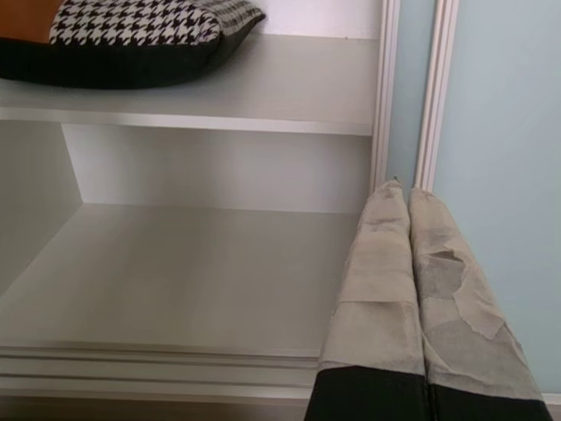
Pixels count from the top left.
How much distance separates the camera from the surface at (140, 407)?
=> Approx. 83.7 centimeters.
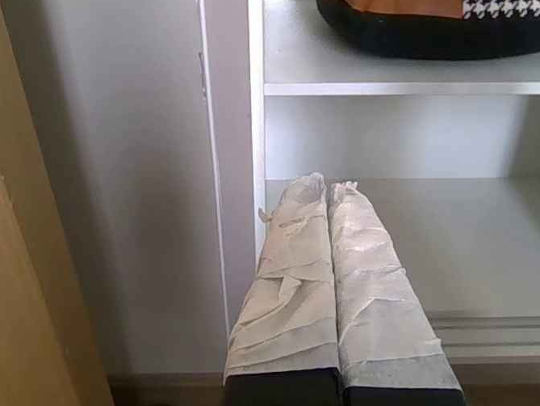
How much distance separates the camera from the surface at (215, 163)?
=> Approx. 62.5 centimeters.
